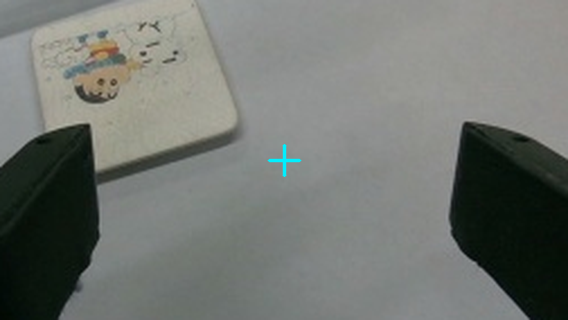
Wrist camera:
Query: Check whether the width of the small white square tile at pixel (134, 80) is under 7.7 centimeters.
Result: Yes
